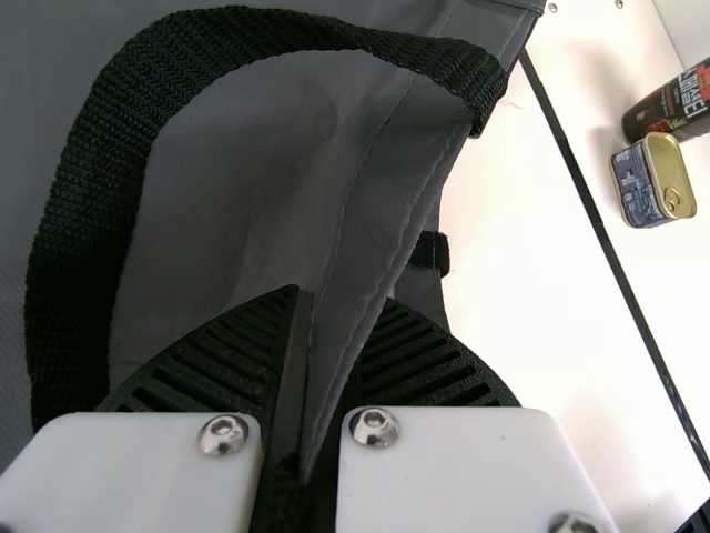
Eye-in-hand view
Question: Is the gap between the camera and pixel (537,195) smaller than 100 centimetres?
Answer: Yes.

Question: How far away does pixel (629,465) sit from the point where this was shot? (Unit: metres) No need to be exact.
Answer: 0.42 metres.

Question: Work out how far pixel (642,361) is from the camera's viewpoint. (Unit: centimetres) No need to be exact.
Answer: 45 centimetres.

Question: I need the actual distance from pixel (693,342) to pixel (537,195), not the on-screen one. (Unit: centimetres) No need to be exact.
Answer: 26 centimetres.

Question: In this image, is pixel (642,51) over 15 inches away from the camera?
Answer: Yes.

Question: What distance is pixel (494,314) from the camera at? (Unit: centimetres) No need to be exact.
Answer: 39 centimetres.

